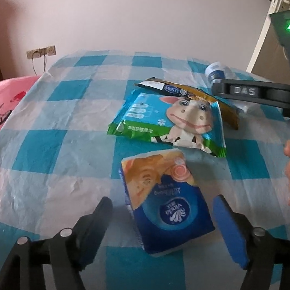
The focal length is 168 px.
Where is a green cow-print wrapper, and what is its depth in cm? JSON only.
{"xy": [178, 119], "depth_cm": 15.2}
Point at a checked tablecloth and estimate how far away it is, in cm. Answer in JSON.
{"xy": [55, 140], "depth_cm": 15.0}
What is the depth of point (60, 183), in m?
0.125
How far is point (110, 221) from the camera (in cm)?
11.6
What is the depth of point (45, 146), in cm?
14.4
